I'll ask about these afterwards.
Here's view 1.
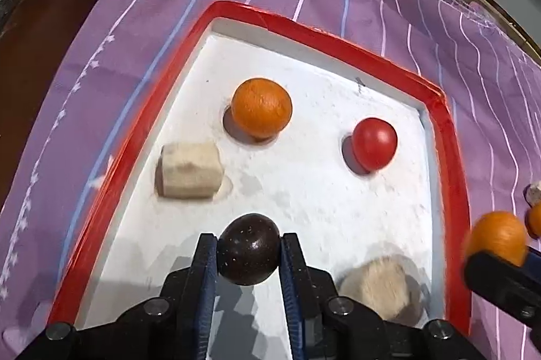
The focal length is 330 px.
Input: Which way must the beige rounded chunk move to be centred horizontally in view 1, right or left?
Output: left
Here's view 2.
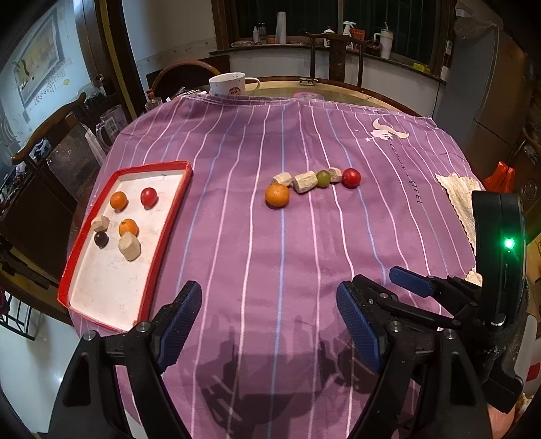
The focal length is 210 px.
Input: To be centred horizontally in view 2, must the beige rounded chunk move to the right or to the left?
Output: right
